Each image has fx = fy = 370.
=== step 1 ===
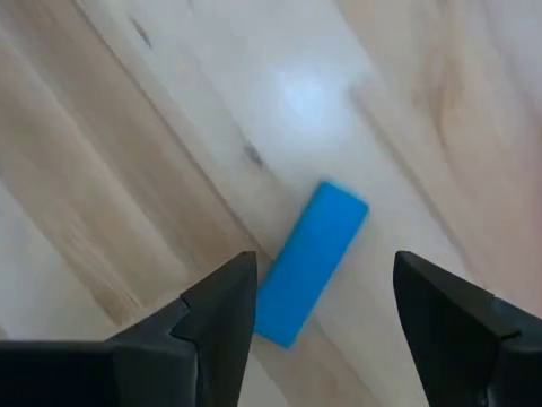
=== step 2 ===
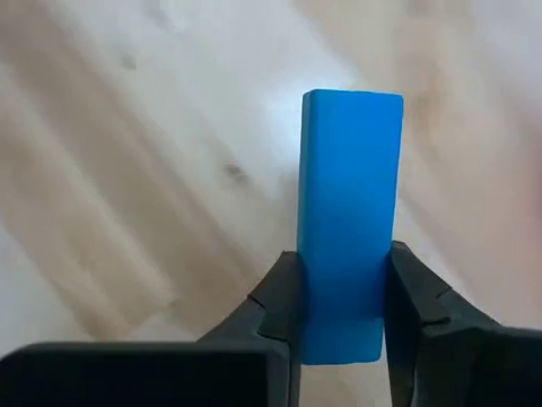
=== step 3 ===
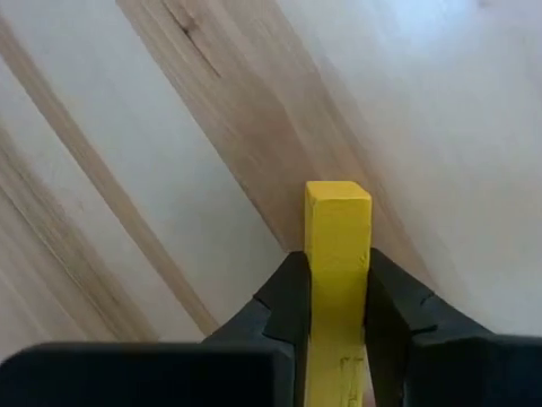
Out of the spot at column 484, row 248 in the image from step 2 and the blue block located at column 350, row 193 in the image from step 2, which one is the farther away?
The spot at column 484, row 248 in the image from step 2.
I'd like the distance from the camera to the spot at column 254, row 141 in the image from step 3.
113 millimeters.
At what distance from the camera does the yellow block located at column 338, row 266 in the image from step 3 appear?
88 millimeters.
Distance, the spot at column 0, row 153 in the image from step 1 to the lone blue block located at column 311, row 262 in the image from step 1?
154 millimeters.
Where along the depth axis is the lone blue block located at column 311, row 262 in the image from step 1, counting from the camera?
165 millimeters.
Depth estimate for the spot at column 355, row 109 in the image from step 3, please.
104 millimeters.
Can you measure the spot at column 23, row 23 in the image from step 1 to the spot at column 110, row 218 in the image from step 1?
98 millimeters.
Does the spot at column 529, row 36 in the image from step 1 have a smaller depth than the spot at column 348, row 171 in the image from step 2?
No.
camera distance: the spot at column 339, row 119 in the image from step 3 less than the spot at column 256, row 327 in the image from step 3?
No.
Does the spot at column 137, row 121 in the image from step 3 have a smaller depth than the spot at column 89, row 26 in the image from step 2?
Yes.
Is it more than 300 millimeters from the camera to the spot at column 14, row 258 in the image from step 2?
No.
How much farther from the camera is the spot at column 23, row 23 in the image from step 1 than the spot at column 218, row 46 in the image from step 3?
67 millimeters.
